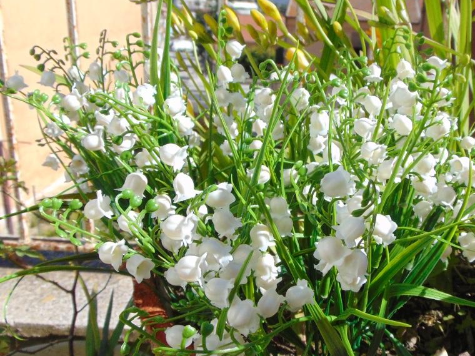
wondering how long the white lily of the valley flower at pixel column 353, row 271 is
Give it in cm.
3.0 centimeters
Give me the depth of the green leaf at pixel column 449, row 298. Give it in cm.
64.7 centimeters
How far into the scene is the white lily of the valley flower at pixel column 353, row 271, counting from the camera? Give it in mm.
564 millimeters
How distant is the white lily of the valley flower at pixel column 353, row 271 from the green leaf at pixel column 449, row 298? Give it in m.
0.123 meters
